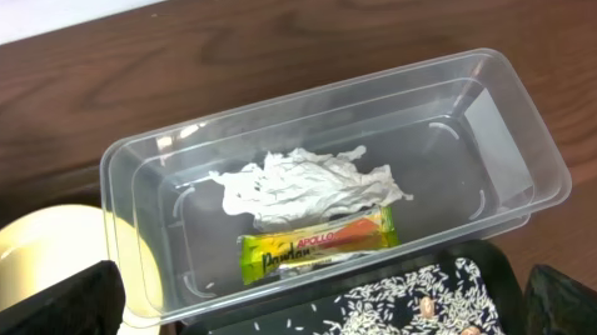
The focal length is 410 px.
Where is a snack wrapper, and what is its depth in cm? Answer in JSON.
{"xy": [319, 245], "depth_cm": 34.4}
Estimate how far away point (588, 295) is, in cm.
6.7
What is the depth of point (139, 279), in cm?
27.4
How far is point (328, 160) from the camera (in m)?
0.375
